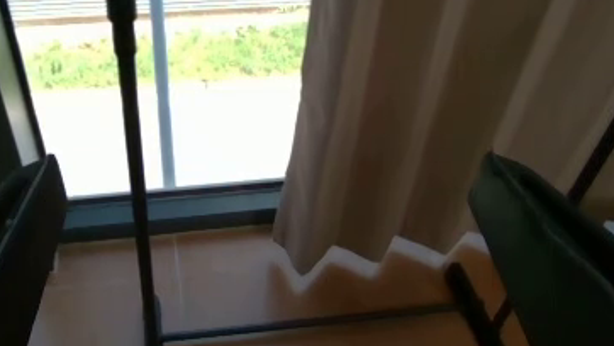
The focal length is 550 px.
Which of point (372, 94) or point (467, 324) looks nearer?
point (372, 94)

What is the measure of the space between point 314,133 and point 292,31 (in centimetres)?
32.0

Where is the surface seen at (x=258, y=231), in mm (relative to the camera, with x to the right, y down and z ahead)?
(-135, 159, 1503)

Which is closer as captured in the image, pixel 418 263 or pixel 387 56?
pixel 387 56

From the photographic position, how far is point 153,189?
1.466 m

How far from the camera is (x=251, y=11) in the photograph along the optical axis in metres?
1.221

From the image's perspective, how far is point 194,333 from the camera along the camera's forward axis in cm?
121.6

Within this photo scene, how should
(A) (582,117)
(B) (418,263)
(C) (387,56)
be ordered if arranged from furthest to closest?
(B) (418,263), (A) (582,117), (C) (387,56)

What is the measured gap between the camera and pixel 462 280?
142.4cm

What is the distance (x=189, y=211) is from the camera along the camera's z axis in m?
1.445

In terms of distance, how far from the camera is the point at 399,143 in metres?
1.180

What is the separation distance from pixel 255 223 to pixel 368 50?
640 mm

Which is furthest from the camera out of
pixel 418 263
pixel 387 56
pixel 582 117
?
pixel 418 263

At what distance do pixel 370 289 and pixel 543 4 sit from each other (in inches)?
28.95

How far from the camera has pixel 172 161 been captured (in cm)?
142.2

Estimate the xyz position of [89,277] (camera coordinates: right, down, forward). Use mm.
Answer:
(-545, 260, 1316)

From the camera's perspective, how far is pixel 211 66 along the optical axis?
1280 mm

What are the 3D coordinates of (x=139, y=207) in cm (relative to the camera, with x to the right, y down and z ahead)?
(-25.3, 5.2, 81.2)

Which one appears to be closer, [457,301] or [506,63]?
[506,63]

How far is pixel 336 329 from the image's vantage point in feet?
4.278

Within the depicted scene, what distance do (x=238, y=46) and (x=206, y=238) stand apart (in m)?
0.512

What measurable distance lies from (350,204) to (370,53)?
15.93 inches

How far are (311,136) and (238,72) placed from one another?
1.042 ft
